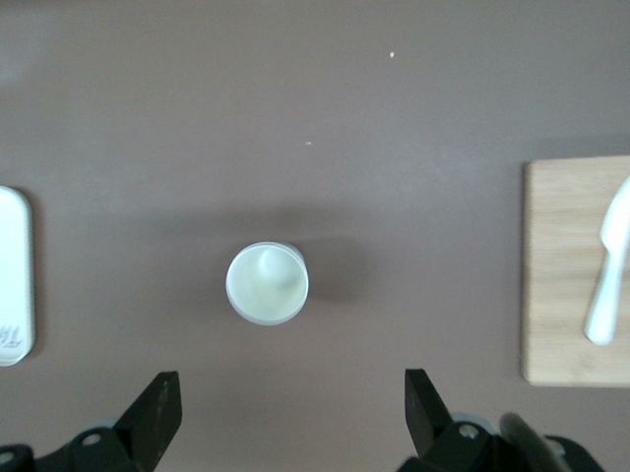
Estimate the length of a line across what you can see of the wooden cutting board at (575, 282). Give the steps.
True size ≈ 23.9 cm
Edges: (575, 158), (575, 384)
Size in pixels = 384 − 158 = 226 px
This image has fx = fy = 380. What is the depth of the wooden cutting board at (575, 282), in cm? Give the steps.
Depth = focal length × true size / size in pixels = 380 × 23.9 / 226 = 40.2 cm
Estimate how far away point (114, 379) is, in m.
0.470
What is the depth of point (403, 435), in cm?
43.8
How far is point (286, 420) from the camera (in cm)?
45.1
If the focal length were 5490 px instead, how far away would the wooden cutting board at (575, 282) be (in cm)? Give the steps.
Depth = focal length × true size / size in pixels = 5490 × 23.9 / 226 = 580.6 cm
